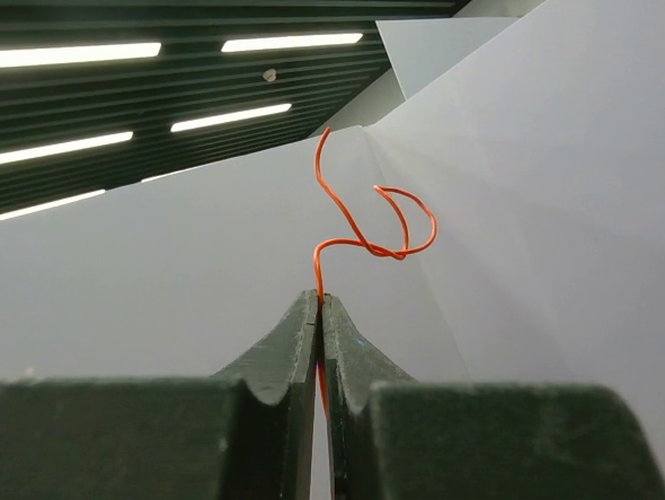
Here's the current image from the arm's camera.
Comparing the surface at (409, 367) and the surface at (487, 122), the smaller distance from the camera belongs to the surface at (487, 122).
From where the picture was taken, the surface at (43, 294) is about 59.6 cm away.
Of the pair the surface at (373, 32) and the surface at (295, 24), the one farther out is the surface at (373, 32).
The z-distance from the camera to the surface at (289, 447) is 5.2 cm.
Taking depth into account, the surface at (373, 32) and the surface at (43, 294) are 337.0 cm apart.
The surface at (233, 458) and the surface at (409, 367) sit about 93.6 cm from each other.
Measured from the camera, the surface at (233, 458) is 3.2 cm away.
